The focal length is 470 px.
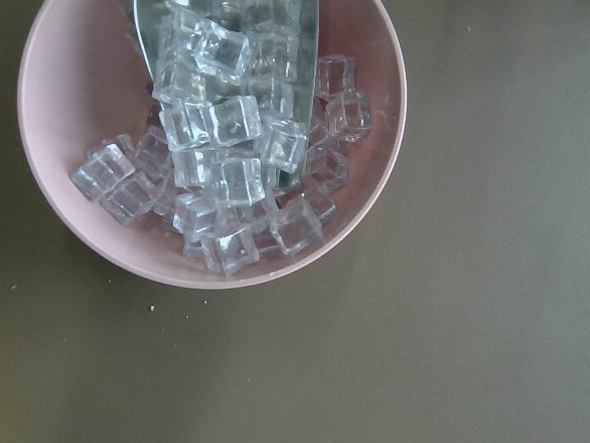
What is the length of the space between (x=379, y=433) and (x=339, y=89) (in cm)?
23.4

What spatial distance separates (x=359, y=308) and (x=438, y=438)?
0.10 metres

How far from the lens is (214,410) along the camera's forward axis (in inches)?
12.78

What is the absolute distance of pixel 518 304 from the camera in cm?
32.9

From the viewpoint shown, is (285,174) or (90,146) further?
(90,146)

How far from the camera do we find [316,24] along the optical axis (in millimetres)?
244

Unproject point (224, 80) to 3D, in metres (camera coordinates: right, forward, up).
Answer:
(-0.038, 0.248, 0.075)

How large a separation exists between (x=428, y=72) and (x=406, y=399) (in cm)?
23.4

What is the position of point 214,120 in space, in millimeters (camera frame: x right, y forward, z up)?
(-42, 248, 54)

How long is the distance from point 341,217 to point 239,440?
18.0 cm

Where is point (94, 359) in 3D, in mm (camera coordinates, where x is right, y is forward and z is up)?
(-141, 327, -97)

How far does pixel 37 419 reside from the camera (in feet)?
1.06

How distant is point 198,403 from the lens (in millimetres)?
325

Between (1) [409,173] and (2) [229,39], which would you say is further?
(1) [409,173]

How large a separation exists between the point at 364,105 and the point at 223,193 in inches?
4.00

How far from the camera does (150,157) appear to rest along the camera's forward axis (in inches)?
10.89

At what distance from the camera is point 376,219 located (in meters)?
0.33

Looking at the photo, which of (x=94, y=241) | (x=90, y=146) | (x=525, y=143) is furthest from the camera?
(x=525, y=143)

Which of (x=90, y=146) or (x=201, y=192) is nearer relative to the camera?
(x=201, y=192)

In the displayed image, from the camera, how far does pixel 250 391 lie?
0.33 m

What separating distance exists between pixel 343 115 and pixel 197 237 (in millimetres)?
110

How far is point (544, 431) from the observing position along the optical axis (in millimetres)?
323

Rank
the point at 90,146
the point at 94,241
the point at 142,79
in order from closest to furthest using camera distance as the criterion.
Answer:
the point at 94,241, the point at 90,146, the point at 142,79
